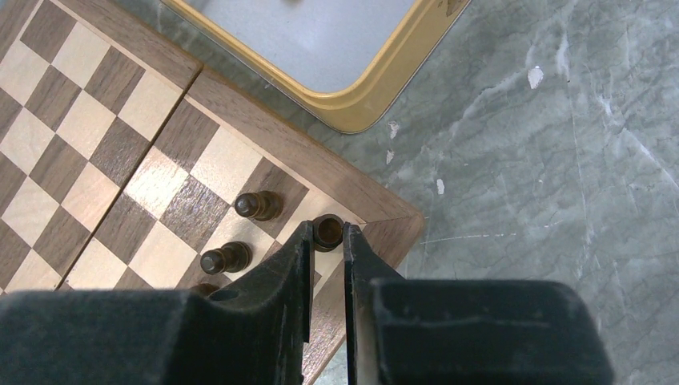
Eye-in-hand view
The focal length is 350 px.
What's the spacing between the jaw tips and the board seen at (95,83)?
About 17 centimetres.

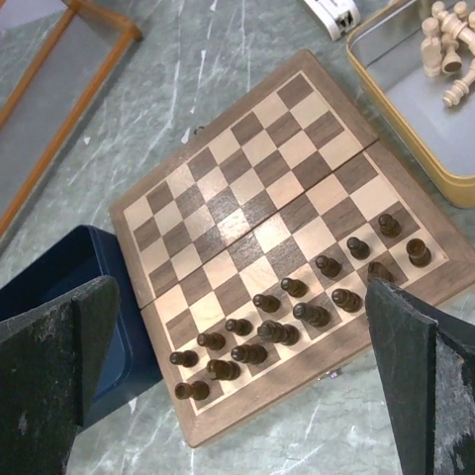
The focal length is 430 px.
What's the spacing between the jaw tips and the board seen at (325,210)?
About 24 centimetres.

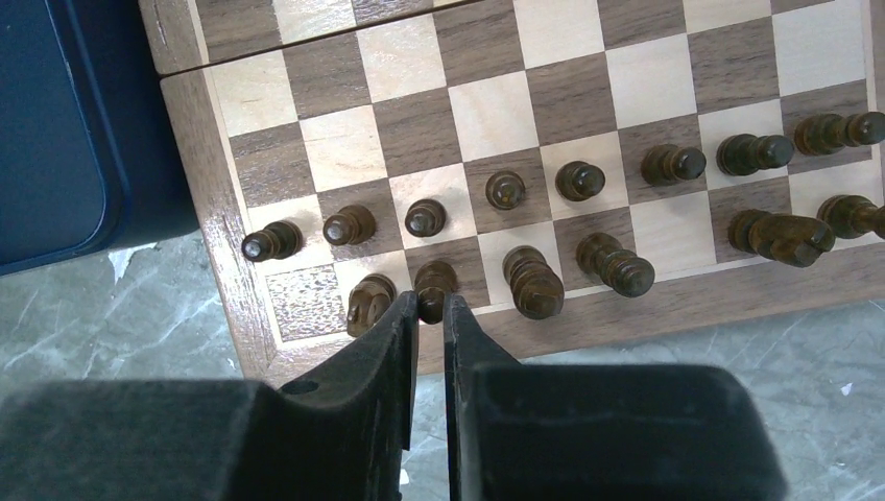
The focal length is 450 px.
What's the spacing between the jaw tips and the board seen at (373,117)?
About 8 centimetres.

